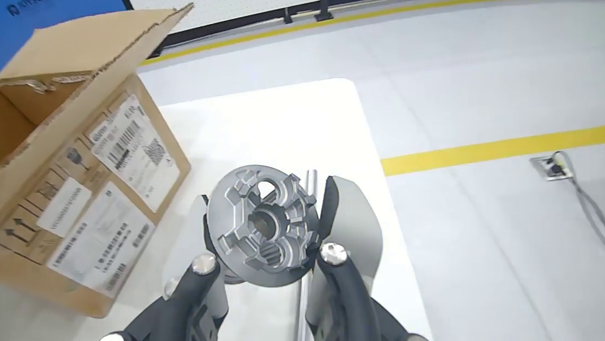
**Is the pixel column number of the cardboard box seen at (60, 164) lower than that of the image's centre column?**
yes

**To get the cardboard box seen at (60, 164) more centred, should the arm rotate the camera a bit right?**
no

